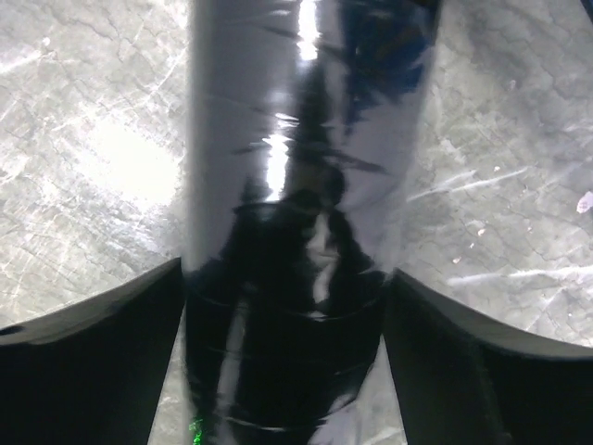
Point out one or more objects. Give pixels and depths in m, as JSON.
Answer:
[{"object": "tube", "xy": [306, 186], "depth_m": 0.106}]

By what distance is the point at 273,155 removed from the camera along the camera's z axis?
0.346ft

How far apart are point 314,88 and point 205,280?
6.8cm

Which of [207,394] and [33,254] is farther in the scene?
[33,254]

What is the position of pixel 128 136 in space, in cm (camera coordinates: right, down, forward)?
(-6.3, -3.3, 13.7)

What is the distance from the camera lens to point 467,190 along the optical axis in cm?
15.1

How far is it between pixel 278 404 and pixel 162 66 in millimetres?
124

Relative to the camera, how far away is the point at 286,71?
0.335ft

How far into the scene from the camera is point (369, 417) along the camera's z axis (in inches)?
7.18

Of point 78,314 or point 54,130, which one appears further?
point 54,130

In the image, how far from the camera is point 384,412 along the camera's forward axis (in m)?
0.18

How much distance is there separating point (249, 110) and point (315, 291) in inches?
2.26

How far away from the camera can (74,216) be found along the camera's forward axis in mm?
144

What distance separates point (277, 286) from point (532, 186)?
12.0cm

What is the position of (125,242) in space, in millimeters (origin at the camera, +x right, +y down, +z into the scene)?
(-70, 7, 149)

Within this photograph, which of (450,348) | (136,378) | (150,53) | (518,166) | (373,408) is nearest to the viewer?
(450,348)

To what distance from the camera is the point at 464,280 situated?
6.44 inches

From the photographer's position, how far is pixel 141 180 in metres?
0.14
